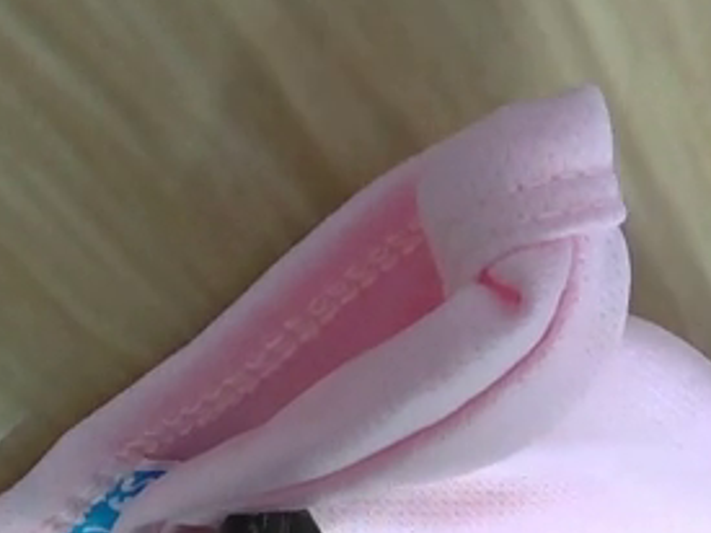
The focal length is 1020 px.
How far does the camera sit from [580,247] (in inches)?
4.67

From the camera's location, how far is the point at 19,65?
110mm

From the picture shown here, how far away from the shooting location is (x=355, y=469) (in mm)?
131

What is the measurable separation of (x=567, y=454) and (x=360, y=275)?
0.051 m

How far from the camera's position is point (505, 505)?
15.6 cm

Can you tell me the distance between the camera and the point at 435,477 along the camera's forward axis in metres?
0.137

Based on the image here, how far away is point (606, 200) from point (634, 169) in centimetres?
2.8

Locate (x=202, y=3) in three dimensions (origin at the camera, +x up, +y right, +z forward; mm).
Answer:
(28, -17, 114)

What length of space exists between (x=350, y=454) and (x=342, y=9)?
5.3 centimetres

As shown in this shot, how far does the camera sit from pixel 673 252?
151 millimetres

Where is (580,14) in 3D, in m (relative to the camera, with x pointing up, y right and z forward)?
(0.030, 0.027, 0.129)

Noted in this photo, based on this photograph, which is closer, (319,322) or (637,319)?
(319,322)

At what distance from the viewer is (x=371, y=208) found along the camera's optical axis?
124 mm

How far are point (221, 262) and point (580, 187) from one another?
1.74 inches

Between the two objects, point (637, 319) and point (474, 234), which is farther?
point (637, 319)

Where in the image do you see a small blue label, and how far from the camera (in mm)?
(91, 531), 133 mm

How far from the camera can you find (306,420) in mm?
127
